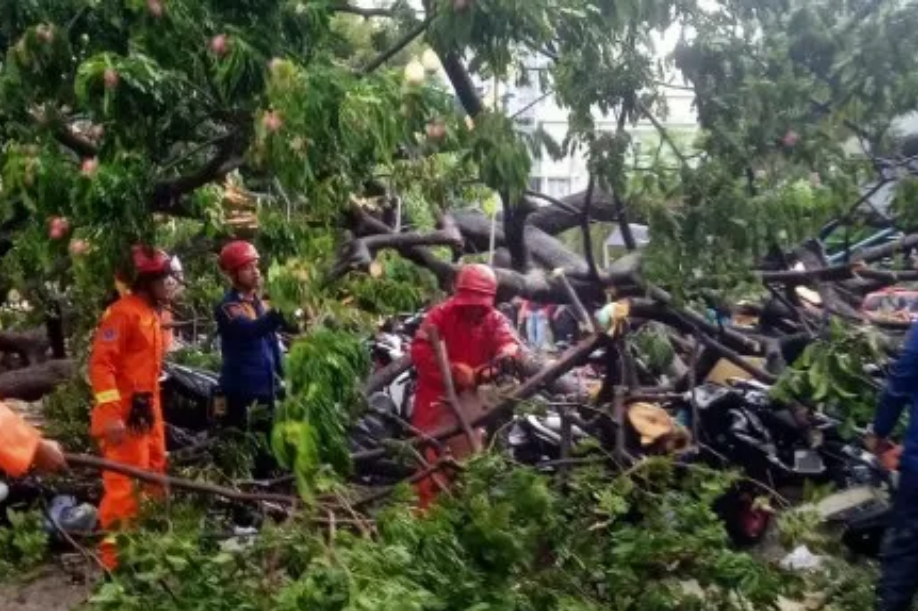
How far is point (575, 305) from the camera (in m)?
6.637
